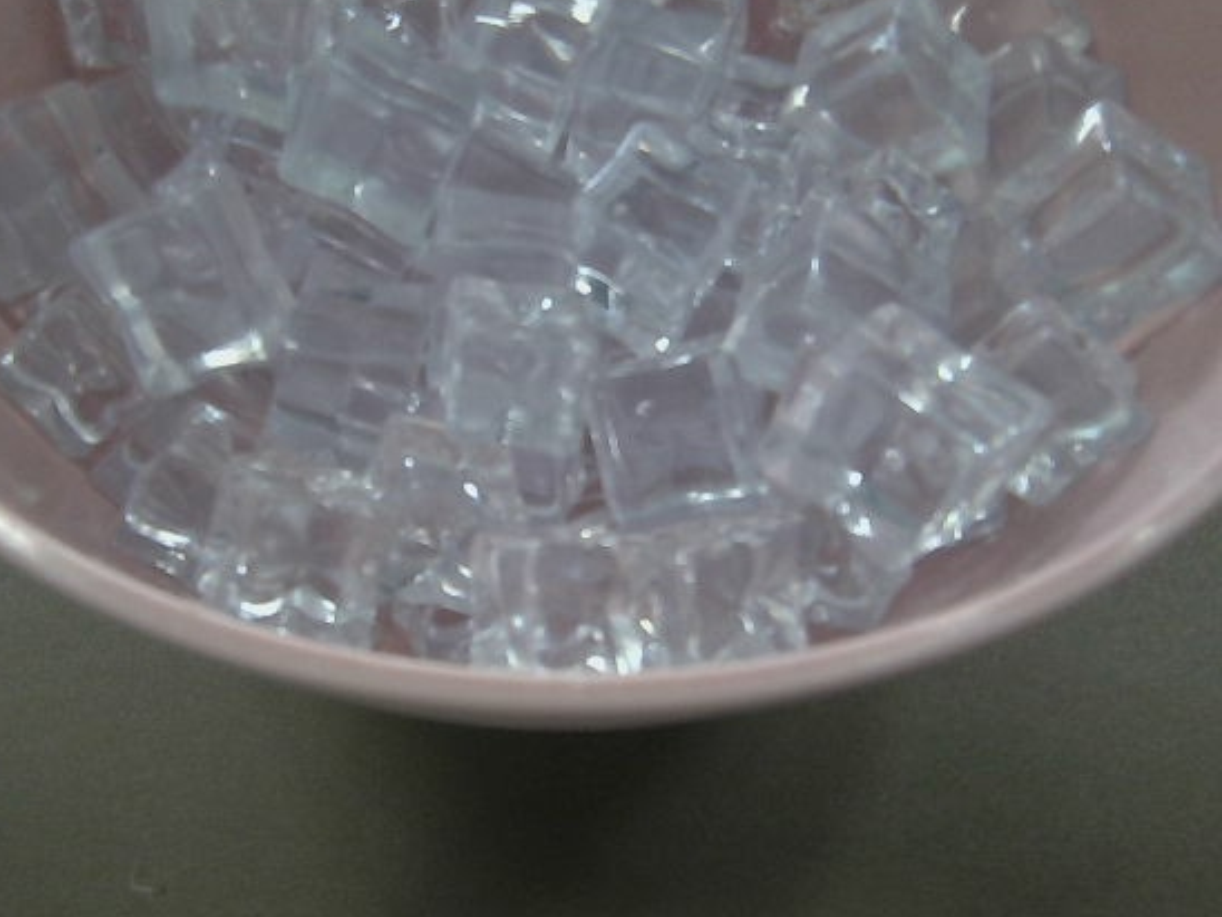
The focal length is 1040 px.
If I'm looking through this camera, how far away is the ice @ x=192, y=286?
Roughly 153 mm.
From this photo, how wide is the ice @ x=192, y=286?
Roughly 24 mm.
